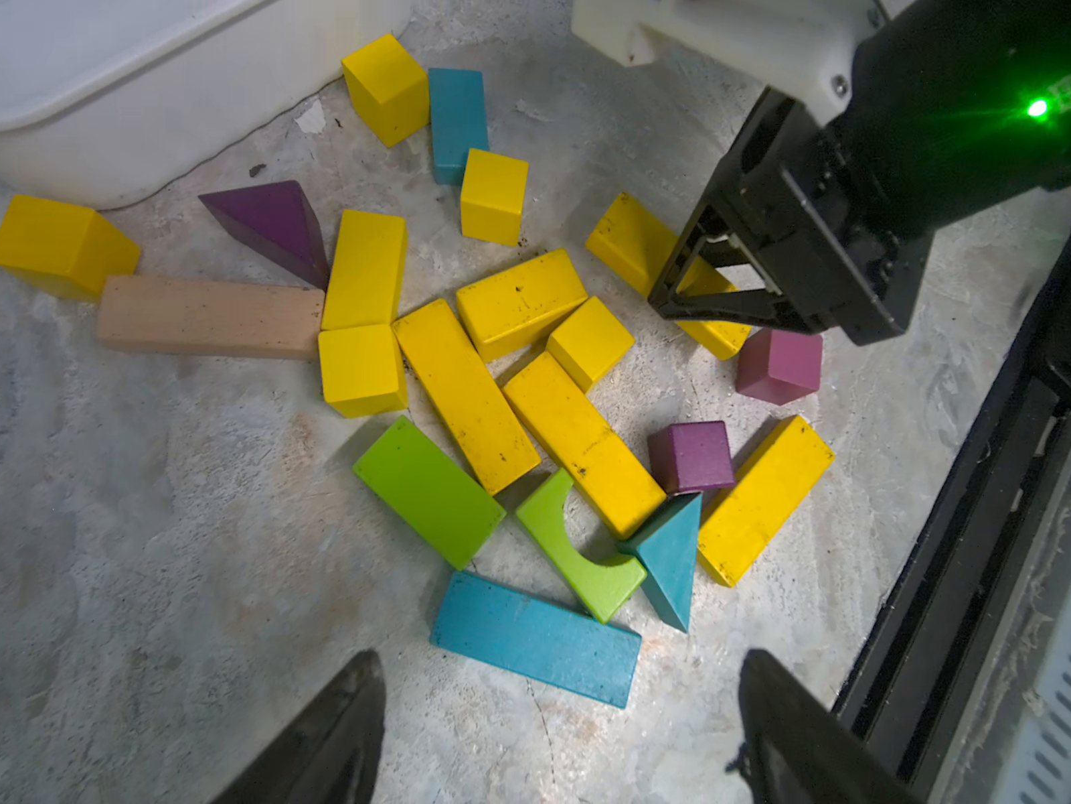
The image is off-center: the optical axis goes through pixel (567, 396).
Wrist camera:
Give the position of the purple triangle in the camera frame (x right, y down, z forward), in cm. (-13.0, -8.1, 20.0)
